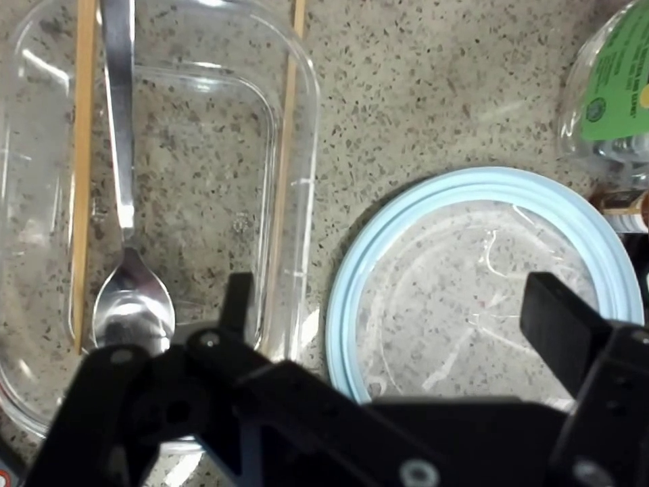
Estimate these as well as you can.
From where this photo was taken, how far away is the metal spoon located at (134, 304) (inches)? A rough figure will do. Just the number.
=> 10
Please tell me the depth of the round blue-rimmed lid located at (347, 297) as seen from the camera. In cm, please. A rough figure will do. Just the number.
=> 28
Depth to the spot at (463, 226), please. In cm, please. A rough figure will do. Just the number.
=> 30
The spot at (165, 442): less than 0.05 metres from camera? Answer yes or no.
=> No.
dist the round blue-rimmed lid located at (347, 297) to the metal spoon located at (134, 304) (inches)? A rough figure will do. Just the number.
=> 4
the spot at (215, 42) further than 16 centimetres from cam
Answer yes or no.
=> Yes.
